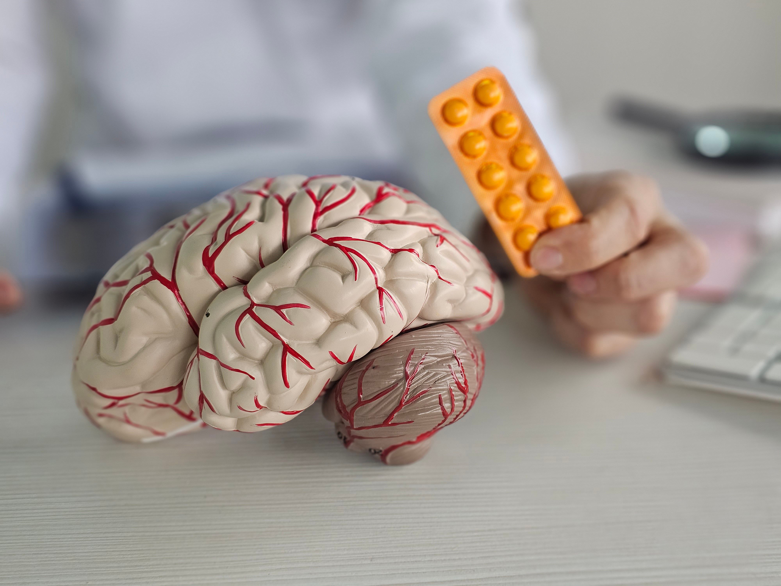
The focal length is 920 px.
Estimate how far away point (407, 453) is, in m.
0.377
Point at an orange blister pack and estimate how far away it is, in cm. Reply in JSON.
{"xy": [502, 163], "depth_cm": 39.9}
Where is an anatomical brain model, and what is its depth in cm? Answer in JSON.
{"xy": [291, 319], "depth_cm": 33.8}
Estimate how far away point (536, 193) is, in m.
0.403
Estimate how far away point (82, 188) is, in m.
0.580
